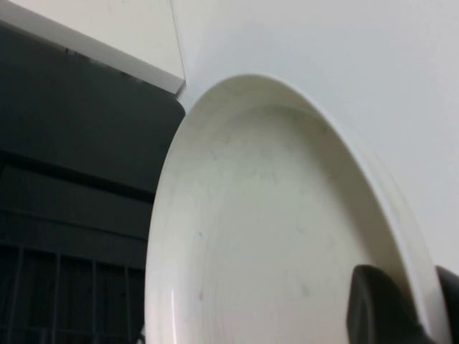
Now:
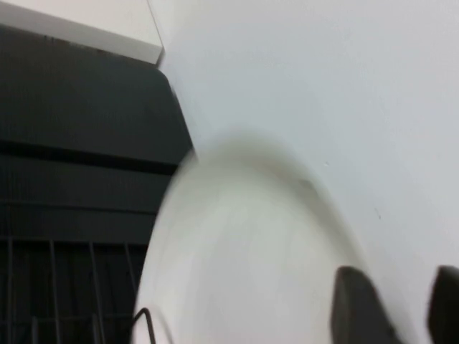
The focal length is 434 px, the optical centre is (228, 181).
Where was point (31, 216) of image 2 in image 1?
[43, 227]
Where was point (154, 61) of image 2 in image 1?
[174, 92]
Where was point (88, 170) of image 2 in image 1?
[101, 190]
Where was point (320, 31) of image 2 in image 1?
[336, 98]
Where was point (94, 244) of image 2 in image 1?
[97, 262]
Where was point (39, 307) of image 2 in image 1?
[37, 316]
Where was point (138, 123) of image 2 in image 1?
[152, 151]
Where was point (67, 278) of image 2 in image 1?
[67, 291]
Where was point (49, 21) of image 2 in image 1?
[83, 39]
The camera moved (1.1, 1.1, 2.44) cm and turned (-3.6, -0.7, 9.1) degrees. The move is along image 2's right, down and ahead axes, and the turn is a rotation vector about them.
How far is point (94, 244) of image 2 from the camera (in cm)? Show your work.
Same point in image 1: (97, 262)
Lens distortion: small
With the camera's turn undone = (97, 262) rotated by (3.6, 0.7, -9.1) degrees = (116, 253)
Shift in x = 116 - 94 = 22 px
Pixels from centre = 116 - 228 = -112 px
Depth = (focal length * move right - pixels from centre * move ahead) / shift = (434 * 1.1 - (-112) * 2.44) / 22 = (477.4 - (-273.28)) / 22 = 750.68 / 22 = 34.1 cm
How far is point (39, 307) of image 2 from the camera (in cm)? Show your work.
Same point in image 1: (37, 316)
Lens distortion: small
With the camera's turn undone = (37, 316) rotated by (3.6, 0.7, -9.1) degrees = (68, 313)
Shift in x = 68 - 39 = 29 px
Pixels from centre = 68 - 228 = -160 px
Depth = (focal length * move right - pixels from centre * move ahead) / shift = (434 * 1.1 - (-160) * 2.44) / 29 = (477.4 - (-390.4)) / 29 = 867.8 / 29 = 29.9 cm
